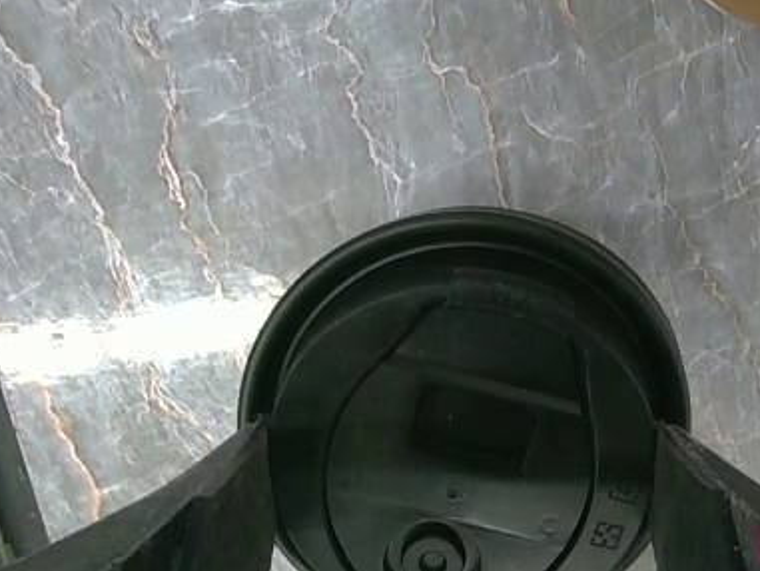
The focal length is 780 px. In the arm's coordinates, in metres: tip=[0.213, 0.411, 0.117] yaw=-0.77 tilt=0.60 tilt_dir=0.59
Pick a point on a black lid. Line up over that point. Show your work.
Black lid: at (463, 378)
Spot straight below the gripper: (465, 444)
Offset right in the picture ≈ -0.001 m
Offset up in the picture ≈ 0.013 m
Picture right, in the arm's axes = (cos(yaw), sin(yaw)) = (cos(-0.77), sin(-0.77)) = (0.718, -0.696)
Picture up, in the arm's axes = (-sin(yaw), cos(yaw)) = (0.696, 0.718)
Move = offset right × picture right + offset up × picture up = -0.001 × (0.718, -0.696) + 0.013 × (0.696, 0.718) = (0.008, 0.010) m
Goal = tip + move = (0.213, 0.411) + (0.008, 0.010) = (0.221, 0.421) m
Distance to move = √(0.008² + 0.010²) = 0.013 m
Lined up to begin with (within 0.02 m)? 0.013 < 0.02, so yes
